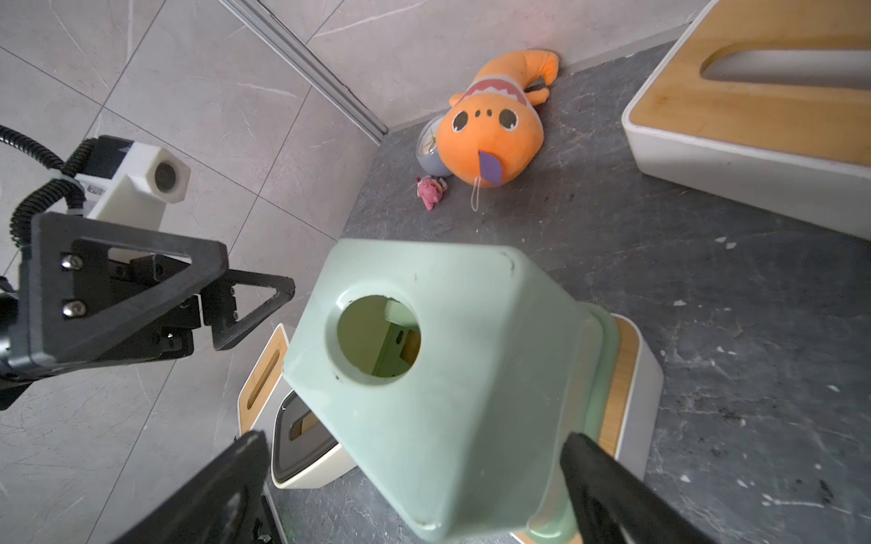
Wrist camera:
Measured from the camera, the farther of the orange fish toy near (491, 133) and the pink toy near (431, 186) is the pink toy.
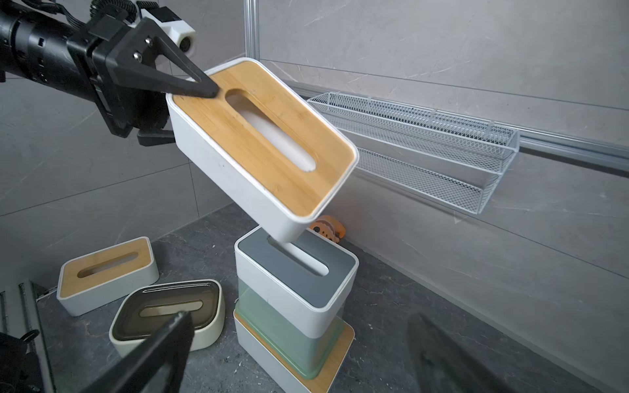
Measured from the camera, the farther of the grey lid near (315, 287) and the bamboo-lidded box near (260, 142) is the grey lid.
